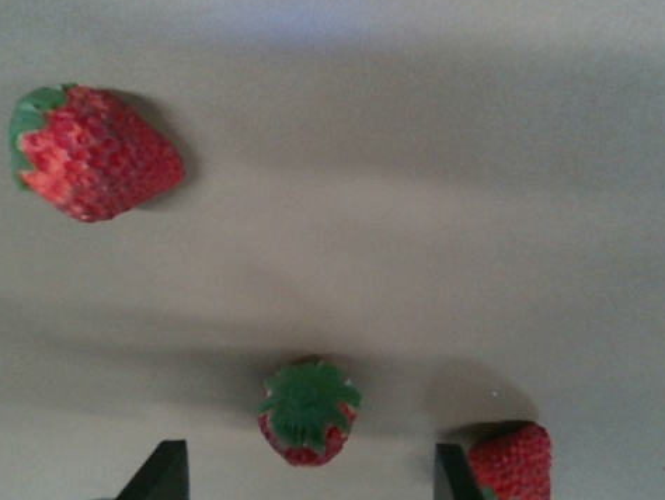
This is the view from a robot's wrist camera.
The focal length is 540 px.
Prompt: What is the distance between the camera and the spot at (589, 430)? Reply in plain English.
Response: 19.2 cm, roughly.

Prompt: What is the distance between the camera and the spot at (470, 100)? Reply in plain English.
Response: 14.4 cm, roughly.

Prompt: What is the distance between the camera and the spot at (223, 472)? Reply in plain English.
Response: 20.2 cm, roughly.

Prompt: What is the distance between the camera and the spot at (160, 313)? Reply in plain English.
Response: 17.3 cm, roughly.

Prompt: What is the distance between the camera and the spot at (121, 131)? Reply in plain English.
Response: 13.1 cm, roughly.

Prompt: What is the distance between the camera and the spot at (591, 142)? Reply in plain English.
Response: 14.8 cm, roughly.

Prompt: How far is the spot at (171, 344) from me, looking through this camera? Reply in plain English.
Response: About 17.8 cm from the camera.

